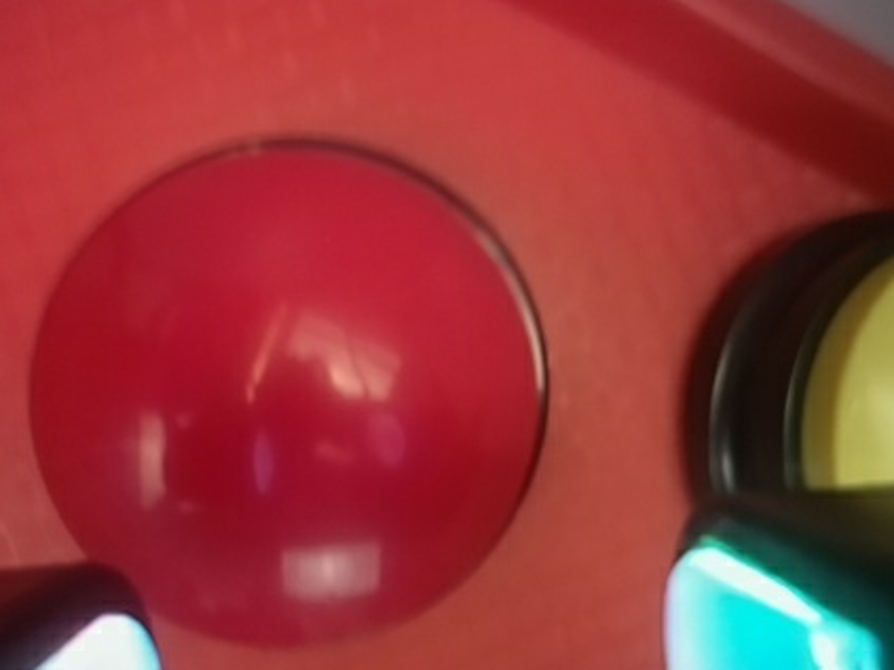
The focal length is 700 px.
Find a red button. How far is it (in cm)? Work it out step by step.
Location: (290, 387)
Opposite edges: (32, 394), (542, 394)
Span in the image = 542 - 32 = 510 px
Actual span ~ 7.4 cm
Distance from the camera = focal length * actual span / span in the image = 700 * 7.4 / 510 = 10.2 cm
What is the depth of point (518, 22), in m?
0.14
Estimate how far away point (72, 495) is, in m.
0.10
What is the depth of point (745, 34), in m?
0.13
